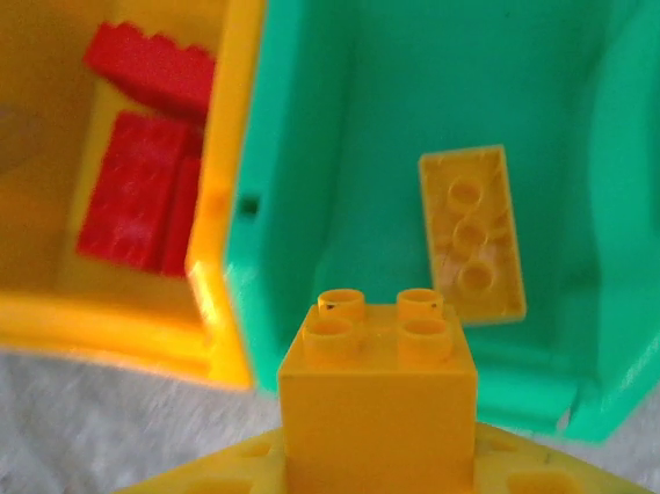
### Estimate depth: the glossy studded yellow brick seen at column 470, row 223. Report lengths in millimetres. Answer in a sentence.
The depth of the glossy studded yellow brick seen at column 470, row 223 is 169 millimetres.

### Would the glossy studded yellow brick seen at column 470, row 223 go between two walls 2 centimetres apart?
No

